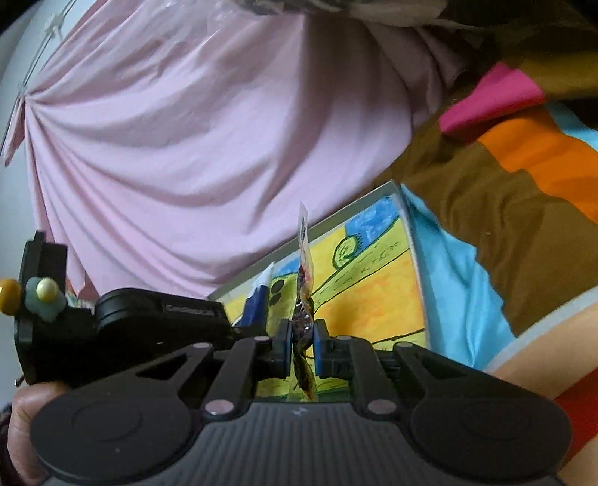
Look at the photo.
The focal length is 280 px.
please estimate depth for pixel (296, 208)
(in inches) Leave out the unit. 15.1
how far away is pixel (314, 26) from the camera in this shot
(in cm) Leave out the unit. 31.3
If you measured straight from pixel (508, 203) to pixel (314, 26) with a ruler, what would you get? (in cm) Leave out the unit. 39.1
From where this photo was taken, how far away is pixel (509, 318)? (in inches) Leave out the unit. 4.1
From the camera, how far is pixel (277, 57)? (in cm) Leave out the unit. 36.1
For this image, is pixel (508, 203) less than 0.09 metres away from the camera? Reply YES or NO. NO
